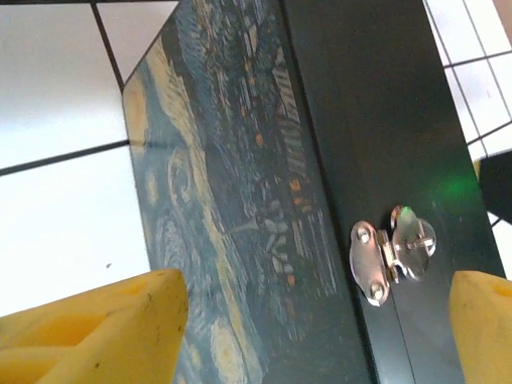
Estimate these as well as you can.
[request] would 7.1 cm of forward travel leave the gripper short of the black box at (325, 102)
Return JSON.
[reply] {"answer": false}
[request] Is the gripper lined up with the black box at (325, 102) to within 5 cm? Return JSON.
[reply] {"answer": true}
